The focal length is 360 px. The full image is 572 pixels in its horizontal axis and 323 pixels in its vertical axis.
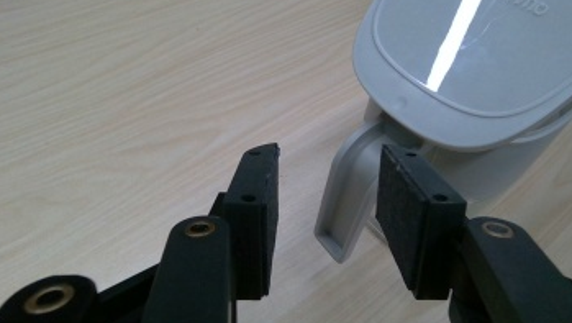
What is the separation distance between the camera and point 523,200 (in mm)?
225

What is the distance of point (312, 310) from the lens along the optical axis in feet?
0.600

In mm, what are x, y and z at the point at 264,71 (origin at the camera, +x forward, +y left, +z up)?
(303, 17, 75)

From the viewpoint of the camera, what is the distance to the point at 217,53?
318mm

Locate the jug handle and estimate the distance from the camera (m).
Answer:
(349, 195), 0.148 m

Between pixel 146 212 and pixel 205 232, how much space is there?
160mm

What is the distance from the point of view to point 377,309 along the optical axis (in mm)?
182

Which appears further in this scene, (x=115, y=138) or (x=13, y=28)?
(x=13, y=28)

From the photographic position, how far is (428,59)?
129 mm

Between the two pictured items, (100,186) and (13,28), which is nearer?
(100,186)

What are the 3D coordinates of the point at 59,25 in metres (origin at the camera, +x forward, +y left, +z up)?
(0.339, 0.205, 0.124)

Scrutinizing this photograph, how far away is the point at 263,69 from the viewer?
305mm

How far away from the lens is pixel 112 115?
0.269m

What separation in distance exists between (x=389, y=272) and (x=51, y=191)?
8.29 inches

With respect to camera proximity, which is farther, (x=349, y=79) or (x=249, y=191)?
(x=349, y=79)

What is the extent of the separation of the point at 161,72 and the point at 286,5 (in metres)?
0.151

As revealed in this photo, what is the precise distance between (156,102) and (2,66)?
0.445ft

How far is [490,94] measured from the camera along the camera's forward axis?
117 mm
